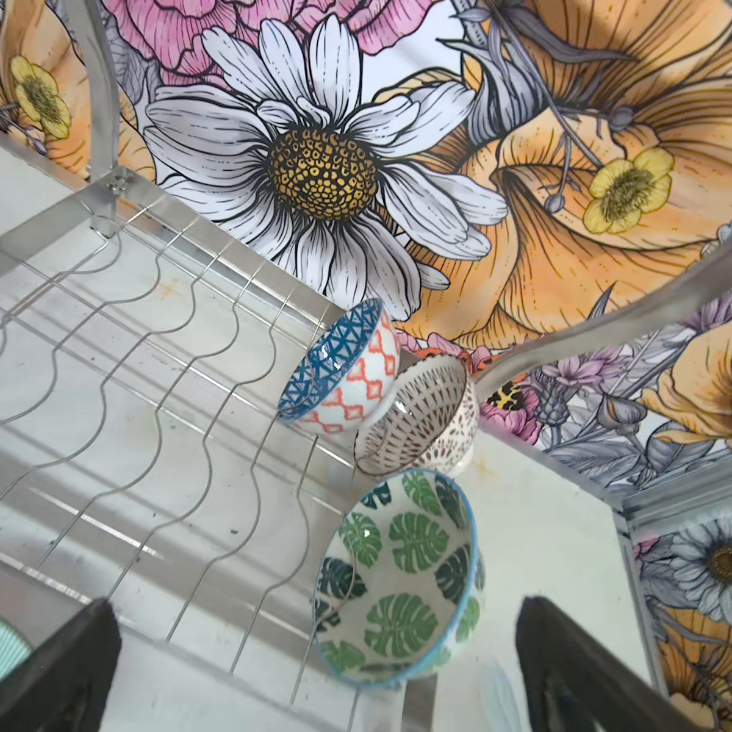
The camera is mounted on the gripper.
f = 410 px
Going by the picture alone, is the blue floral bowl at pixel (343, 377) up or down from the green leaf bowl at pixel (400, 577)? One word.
up
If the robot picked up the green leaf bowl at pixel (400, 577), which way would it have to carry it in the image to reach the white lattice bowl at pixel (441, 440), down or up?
up
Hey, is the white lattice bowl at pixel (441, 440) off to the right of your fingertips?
yes
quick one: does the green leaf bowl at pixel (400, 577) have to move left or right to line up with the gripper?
left
